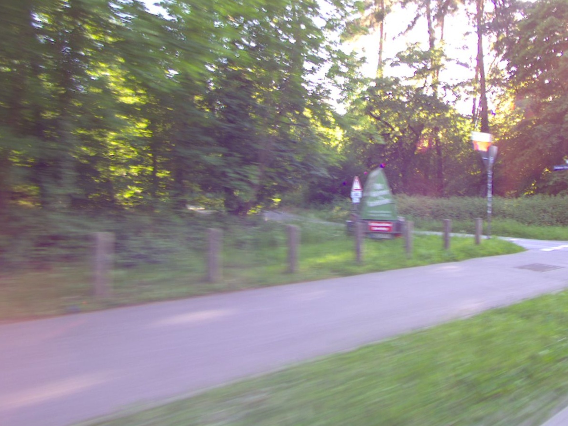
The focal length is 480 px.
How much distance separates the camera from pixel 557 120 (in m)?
25.8

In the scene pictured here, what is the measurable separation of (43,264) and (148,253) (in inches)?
60.3

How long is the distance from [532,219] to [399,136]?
1620 centimetres

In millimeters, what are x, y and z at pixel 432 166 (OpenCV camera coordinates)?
(11679, -3486, 36986)

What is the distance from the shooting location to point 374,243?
411 inches

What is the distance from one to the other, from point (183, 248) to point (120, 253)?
1366 mm

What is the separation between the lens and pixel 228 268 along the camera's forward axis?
8.00 meters

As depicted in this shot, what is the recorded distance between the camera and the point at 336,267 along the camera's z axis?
8877 mm

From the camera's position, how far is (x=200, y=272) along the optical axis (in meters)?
7.62

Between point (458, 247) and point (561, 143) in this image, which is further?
point (561, 143)

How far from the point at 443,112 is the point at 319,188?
10.3m

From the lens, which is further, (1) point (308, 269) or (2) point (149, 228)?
(2) point (149, 228)

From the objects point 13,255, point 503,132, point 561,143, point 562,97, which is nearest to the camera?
point 13,255

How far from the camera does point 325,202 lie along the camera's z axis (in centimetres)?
3128

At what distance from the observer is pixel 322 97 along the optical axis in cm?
1259

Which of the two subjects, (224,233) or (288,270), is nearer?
(288,270)

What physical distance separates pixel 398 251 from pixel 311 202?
20.9m

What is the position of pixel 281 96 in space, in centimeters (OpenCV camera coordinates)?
(-8, -324, 1365)

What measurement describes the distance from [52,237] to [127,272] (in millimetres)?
1706

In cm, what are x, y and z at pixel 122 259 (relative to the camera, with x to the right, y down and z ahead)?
(-254, 70, 761)

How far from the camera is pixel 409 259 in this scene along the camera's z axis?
32.9 ft

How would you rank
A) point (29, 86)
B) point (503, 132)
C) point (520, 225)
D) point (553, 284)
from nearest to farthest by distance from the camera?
point (553, 284) → point (29, 86) → point (520, 225) → point (503, 132)

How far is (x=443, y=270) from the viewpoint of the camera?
9.24 m
